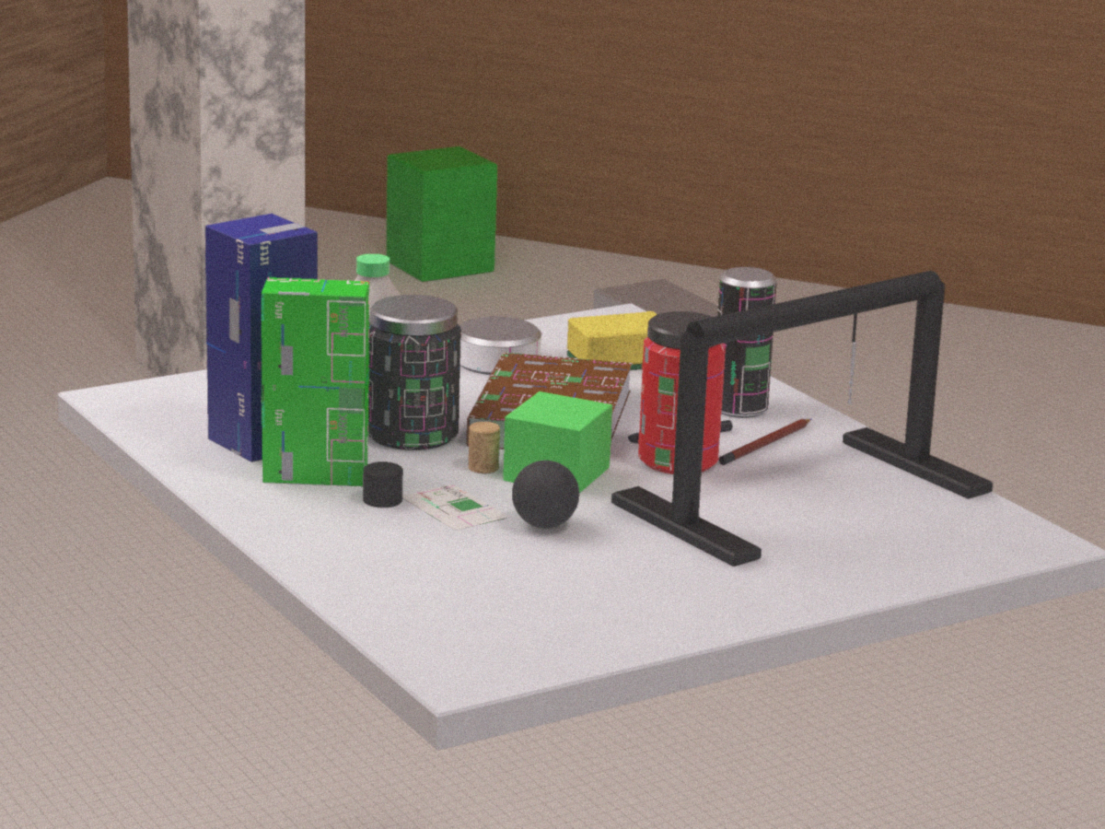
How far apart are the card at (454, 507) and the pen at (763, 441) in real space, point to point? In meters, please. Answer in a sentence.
I get 0.32 meters.

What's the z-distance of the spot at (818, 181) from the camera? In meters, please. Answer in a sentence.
It's 5.52 meters away.

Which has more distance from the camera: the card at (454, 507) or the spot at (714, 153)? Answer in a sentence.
The spot at (714, 153), it's more distant.

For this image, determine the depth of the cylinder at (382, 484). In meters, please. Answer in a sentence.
It's about 2.19 meters away.

